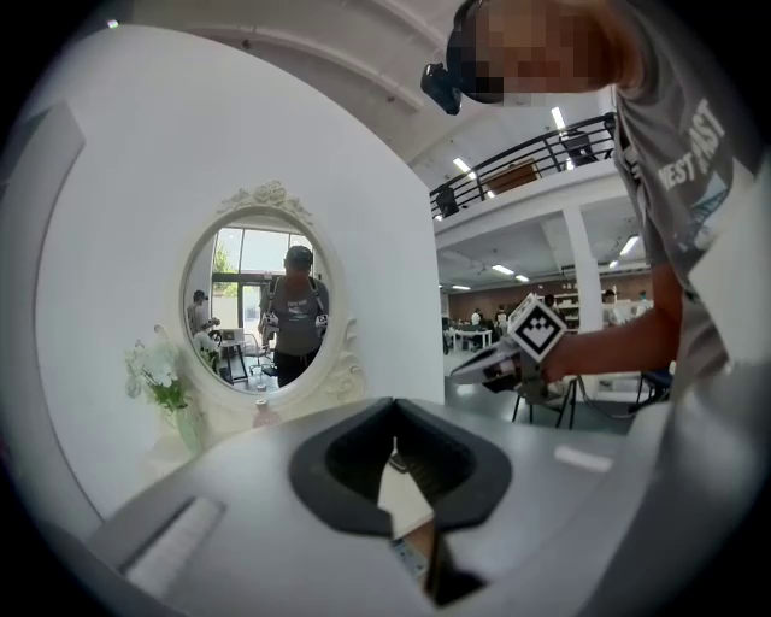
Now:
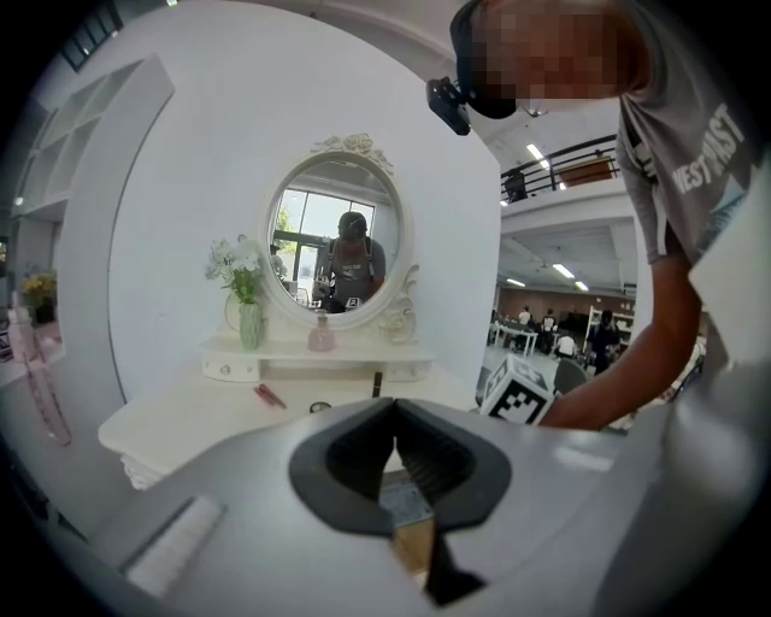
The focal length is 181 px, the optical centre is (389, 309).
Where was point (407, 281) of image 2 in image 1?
[347, 337]
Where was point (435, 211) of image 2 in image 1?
[366, 254]
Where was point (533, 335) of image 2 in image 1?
[487, 333]
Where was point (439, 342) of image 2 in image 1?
[394, 387]
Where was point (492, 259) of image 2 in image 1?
[432, 286]
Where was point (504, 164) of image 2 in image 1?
[432, 183]
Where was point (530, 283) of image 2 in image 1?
[474, 285]
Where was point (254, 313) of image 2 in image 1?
[190, 416]
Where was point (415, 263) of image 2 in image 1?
[351, 317]
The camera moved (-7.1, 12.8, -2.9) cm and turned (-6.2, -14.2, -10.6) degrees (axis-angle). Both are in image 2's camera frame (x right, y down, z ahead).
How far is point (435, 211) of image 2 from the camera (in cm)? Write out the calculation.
Match in image 1: (366, 254)
Lens distortion: too large to triangulate
Depth ≈ 73.2 cm
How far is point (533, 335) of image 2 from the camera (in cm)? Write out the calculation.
Match in image 1: (487, 333)
Lens distortion: too large to triangulate
Depth ≈ 476.3 cm
